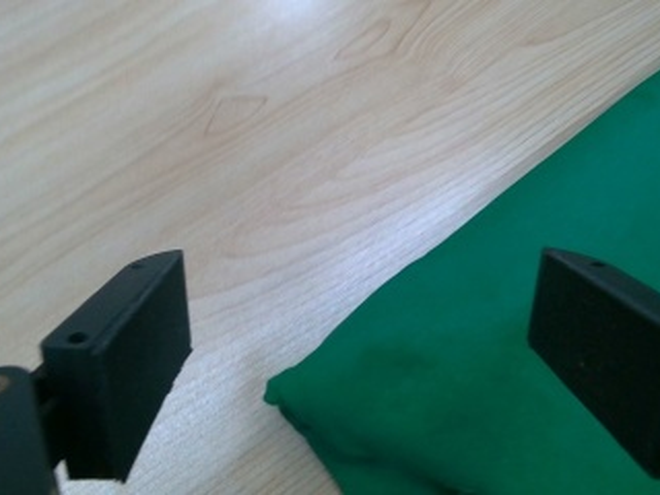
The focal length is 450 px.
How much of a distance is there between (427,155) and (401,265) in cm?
5.0

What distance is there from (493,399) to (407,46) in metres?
0.157

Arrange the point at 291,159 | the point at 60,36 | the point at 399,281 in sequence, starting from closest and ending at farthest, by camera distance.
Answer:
the point at 399,281 → the point at 291,159 → the point at 60,36

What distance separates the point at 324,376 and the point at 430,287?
0.164ft

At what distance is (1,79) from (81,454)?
203mm

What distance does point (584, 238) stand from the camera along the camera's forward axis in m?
0.175

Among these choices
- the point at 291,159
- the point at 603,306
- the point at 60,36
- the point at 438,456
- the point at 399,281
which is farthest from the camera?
the point at 60,36

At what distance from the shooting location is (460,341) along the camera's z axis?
152 millimetres

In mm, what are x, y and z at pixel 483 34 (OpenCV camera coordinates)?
(73, -102, 215)

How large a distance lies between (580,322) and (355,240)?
0.097m

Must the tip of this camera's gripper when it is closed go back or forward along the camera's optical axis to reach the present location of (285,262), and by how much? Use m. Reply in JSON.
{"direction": "forward", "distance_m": 0.056}

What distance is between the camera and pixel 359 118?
0.639 ft

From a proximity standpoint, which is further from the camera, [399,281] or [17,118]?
[17,118]

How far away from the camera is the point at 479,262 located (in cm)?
16.7

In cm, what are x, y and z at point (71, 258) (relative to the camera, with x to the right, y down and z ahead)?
(-9.9, 0.4, 16.7)

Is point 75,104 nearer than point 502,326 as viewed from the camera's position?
No

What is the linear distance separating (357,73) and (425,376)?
0.444 feet

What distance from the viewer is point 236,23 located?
0.212m

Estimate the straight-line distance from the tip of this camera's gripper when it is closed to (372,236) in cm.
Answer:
6.4

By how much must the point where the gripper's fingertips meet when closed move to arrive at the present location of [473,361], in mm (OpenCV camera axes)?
(42, 30, 35)

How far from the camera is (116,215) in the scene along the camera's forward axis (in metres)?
0.174

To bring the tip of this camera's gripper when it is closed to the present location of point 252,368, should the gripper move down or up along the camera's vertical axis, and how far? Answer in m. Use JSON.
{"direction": "down", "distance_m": 0.035}

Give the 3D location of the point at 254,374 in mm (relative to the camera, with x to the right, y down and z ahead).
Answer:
(-26, 44, 155)

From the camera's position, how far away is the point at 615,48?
0.703ft

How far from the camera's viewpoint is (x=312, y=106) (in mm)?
196

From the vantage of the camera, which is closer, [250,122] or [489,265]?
[489,265]

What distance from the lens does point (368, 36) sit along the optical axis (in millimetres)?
212
